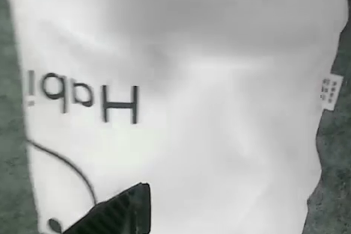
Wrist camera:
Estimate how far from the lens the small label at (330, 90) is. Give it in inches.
Maybe 6.8 inches.

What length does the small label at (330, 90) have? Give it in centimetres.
1.8 centimetres, roughly.

